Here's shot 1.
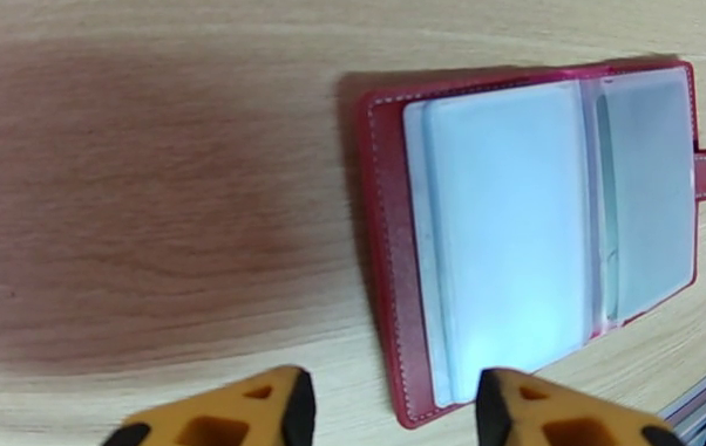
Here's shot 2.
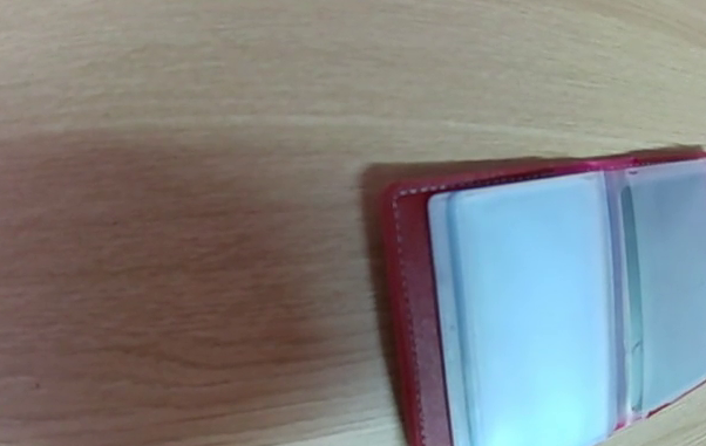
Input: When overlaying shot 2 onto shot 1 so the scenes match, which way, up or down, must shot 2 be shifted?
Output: up
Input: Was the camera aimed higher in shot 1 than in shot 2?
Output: no
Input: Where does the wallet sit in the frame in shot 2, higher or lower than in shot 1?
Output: lower
